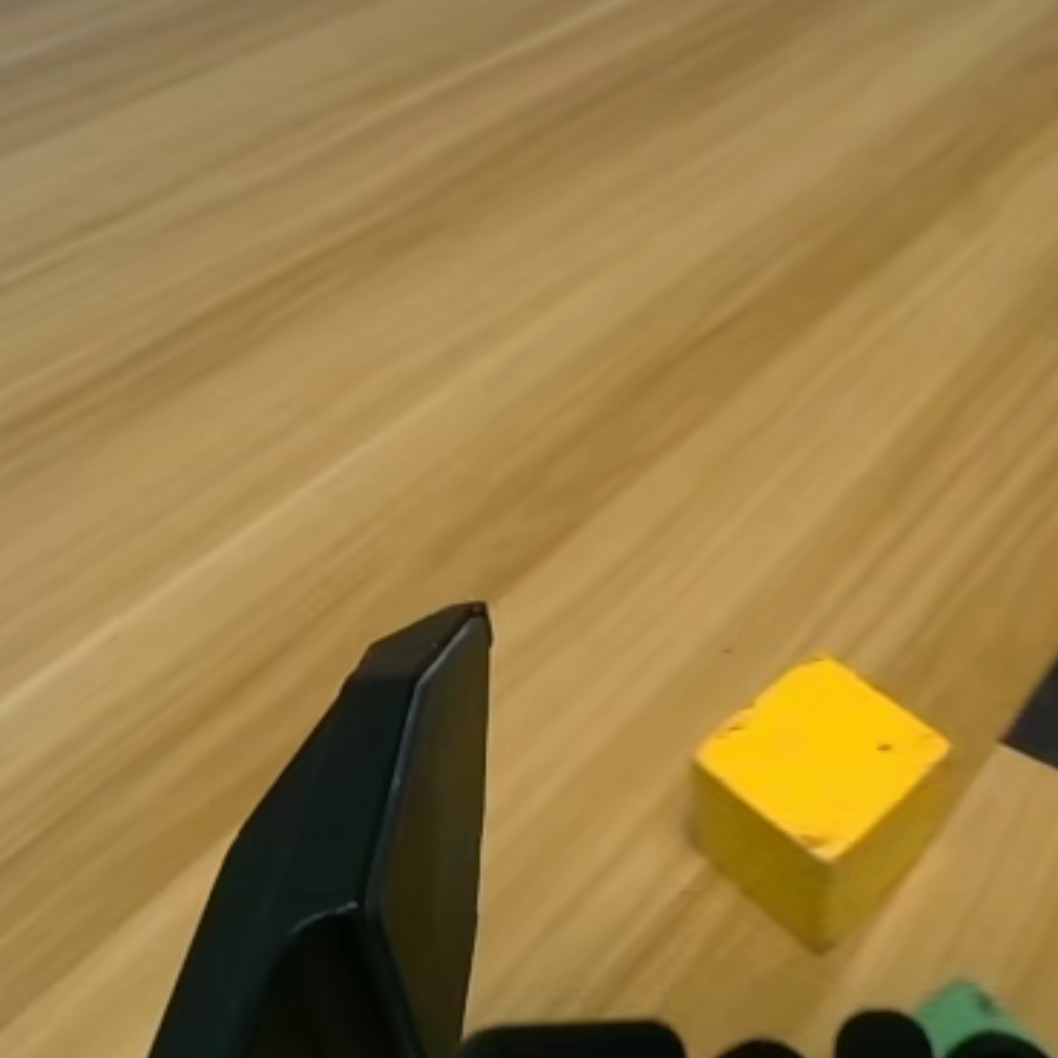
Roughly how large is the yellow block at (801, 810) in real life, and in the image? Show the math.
Physical size ≈ 5.1 cm
Endpoints: (740, 883), (893, 703)
Apparent size = √((893 - 740)² + (883 - 703)²) = 236 px
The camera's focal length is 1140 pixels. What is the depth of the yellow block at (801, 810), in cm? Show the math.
Depth = focal length × physical size / apparent size = 1140 × 5.1 / 236 = 24.6 cm
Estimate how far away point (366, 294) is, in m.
0.43
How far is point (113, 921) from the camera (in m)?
0.25
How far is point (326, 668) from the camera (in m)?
0.30
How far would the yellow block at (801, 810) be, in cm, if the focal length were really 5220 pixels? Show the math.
Depth = focal length × physical size / apparent size = 5220 × 5.1 / 236 = 112.8 cm
